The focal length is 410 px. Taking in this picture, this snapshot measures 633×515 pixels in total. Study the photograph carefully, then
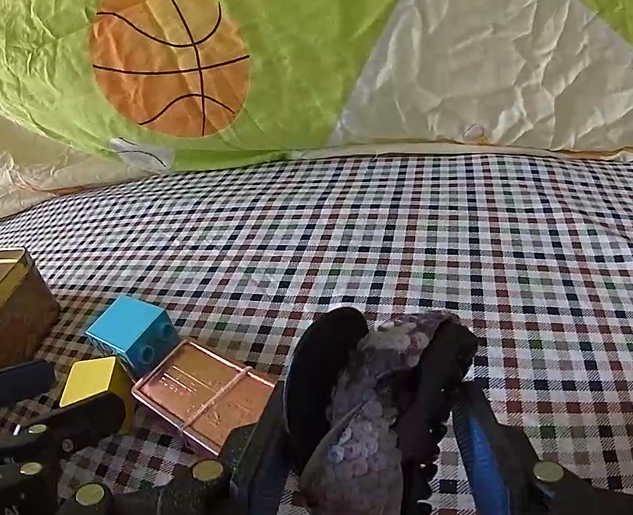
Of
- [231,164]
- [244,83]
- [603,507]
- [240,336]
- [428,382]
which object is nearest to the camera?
[603,507]

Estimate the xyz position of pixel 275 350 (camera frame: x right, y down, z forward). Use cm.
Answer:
(-2.1, 4.5, 19.8)

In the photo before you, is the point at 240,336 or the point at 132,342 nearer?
the point at 132,342

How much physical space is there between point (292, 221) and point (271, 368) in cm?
13.0

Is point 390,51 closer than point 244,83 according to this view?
Yes

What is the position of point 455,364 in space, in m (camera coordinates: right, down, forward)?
(0.036, 0.028, 0.100)

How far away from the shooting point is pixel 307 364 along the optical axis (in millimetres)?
97

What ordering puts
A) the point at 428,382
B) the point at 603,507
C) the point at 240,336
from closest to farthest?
the point at 603,507 → the point at 428,382 → the point at 240,336

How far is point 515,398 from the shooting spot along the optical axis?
15.0 cm

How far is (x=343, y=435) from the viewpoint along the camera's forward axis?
0.089m

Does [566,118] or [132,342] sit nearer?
[132,342]

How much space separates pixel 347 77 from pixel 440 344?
0.859 ft

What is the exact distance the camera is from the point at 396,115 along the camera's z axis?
0.320 m

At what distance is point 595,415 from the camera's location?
13.2cm

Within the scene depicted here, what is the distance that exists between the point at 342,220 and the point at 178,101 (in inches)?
7.25

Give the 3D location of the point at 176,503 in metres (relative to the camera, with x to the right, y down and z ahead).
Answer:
(-0.028, 0.045, 0.064)

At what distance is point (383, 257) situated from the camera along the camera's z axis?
243 mm

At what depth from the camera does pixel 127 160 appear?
0.391 metres

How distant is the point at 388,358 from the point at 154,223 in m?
0.291

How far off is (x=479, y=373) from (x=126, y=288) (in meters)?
0.229

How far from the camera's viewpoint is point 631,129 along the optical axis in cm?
27.6

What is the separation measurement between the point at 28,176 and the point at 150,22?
26.8 centimetres

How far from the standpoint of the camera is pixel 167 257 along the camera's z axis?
28.6 centimetres
